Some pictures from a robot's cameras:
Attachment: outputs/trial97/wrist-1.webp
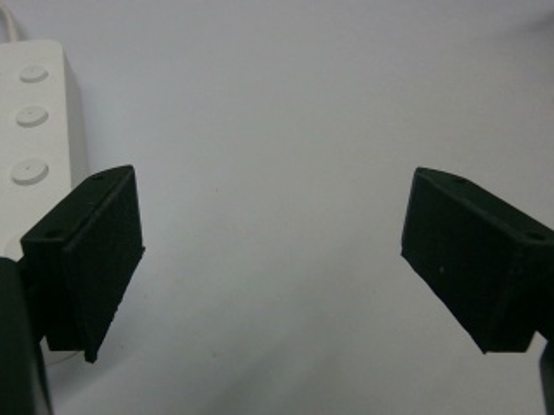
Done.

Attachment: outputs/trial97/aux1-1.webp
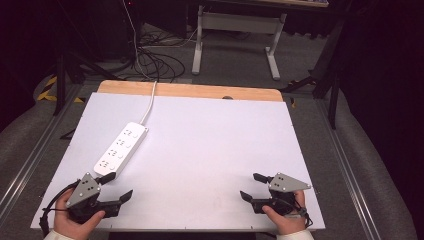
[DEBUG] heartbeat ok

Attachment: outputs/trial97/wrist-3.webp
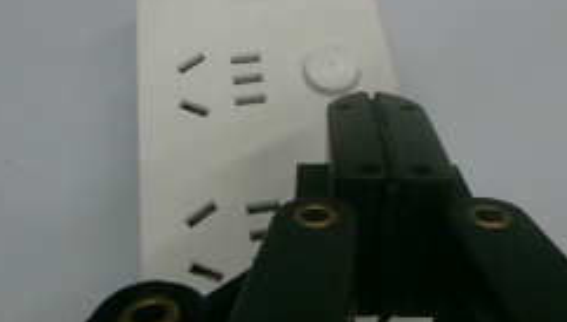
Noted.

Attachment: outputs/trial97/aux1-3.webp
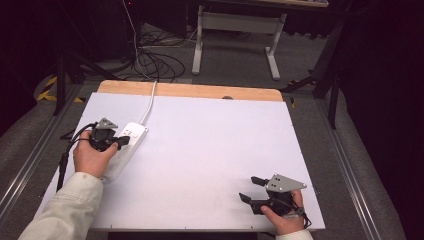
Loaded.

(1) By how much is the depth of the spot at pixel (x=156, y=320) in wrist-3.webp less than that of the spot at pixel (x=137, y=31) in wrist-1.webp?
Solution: 0.248 m
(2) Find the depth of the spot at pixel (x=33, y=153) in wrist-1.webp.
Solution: 0.158 m
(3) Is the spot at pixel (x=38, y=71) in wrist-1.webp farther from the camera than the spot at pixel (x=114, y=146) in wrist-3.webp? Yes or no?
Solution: yes
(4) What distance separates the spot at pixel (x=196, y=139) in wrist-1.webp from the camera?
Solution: 0.223 m
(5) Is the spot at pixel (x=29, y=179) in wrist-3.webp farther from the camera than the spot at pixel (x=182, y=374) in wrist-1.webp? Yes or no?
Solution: yes
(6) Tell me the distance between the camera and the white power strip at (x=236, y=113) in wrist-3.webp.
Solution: 0.130 m
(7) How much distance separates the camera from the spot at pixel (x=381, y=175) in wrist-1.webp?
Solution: 0.213 m
